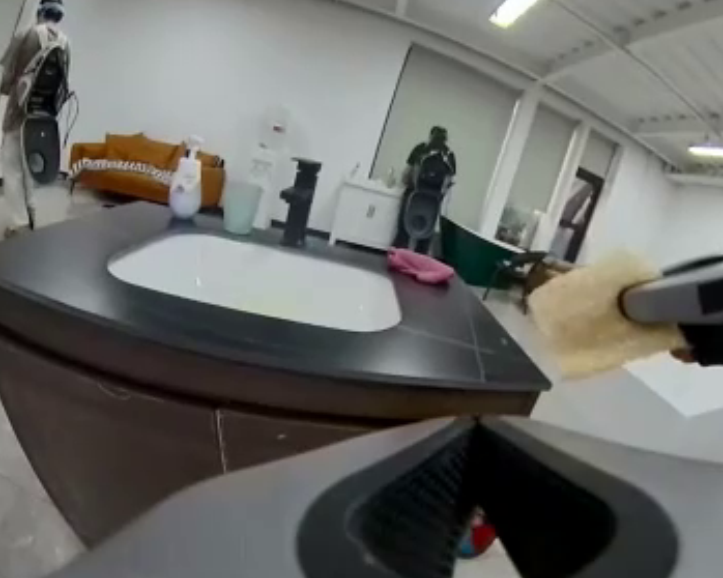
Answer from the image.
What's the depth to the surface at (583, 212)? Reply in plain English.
From where the picture was taken, the surface at (583, 212) is about 12.7 feet away.

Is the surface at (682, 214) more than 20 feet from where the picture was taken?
no

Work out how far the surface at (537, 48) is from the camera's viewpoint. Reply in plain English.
The camera is separated from the surface at (537, 48) by 8.6 feet.

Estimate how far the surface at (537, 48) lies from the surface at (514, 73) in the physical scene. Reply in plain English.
Between the surface at (514, 73) and the surface at (537, 48), the distance is 1.8 feet.

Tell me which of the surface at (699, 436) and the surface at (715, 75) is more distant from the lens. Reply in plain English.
In terms of distance to the camera, between the surface at (699, 436) and the surface at (715, 75) the larger belongs to the surface at (715, 75).

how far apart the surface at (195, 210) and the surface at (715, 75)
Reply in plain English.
The actual distance between the surface at (195, 210) and the surface at (715, 75) is close to 12.9 feet.

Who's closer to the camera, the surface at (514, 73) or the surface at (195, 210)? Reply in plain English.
Of the two, the surface at (514, 73) and the surface at (195, 210), the one nearest the camera is the surface at (195, 210).

